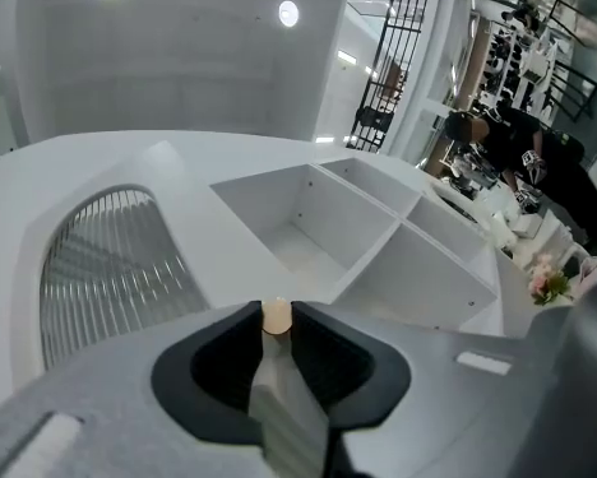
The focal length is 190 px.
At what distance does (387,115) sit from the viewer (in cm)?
394.3

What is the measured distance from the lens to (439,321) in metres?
0.484

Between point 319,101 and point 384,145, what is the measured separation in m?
2.758

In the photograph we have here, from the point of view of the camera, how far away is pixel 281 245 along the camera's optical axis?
648mm

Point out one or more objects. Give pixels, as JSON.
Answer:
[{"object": "door", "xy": [112, 268]}, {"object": "small beige knob", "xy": [277, 316]}]

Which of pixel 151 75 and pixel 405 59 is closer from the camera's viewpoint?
pixel 151 75

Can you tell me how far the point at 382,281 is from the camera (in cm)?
56.5

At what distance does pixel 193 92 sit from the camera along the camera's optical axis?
300.4 centimetres

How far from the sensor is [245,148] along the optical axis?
4.189ft

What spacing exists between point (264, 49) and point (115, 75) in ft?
10.947

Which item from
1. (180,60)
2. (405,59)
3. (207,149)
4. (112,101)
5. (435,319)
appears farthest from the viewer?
(405,59)

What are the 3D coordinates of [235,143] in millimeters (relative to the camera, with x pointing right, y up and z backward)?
(-480, 734, -1312)

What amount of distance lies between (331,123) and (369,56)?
2.324m

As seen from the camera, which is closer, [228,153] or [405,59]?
[228,153]

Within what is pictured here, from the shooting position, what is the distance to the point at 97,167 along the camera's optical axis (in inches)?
25.98

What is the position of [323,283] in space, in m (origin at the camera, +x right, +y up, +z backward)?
(0.076, -0.136, -0.587)

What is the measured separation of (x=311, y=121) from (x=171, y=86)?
160.73 inches

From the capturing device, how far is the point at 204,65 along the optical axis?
2728 mm
